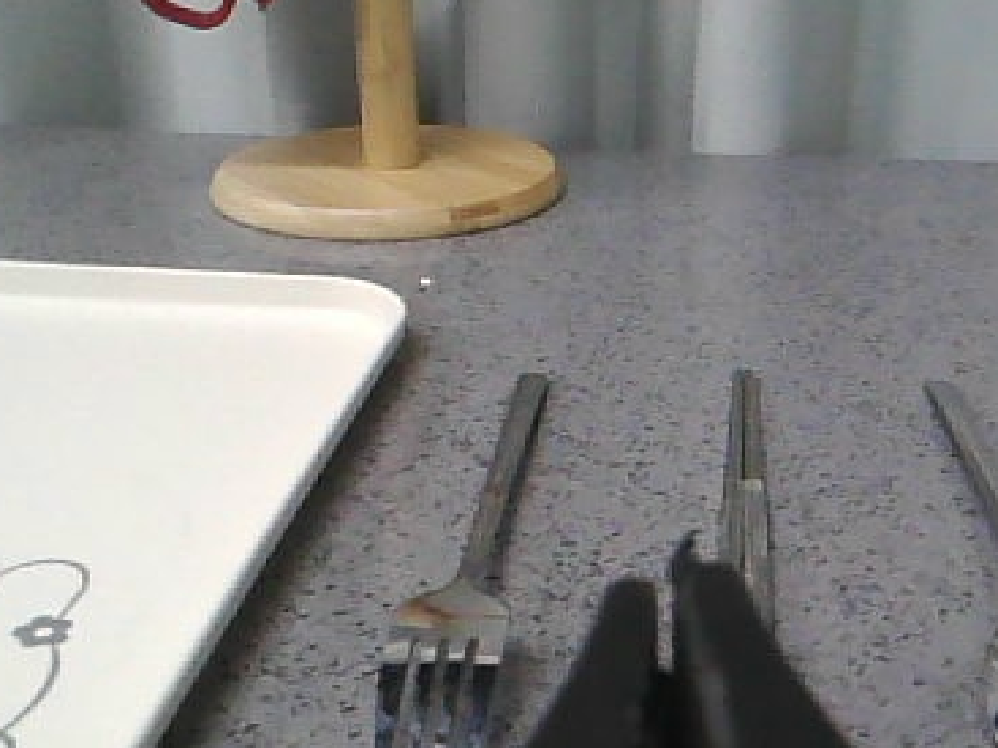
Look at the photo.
1. gripper moves left: farther from the white plate at pixel (50, 461)?
A: No
B: Yes
A: No
2. Will the fingertips stop short of the white plate at pixel (50, 461) if the gripper is pushed forward 0.35 metres?
A: No
B: Yes
A: No
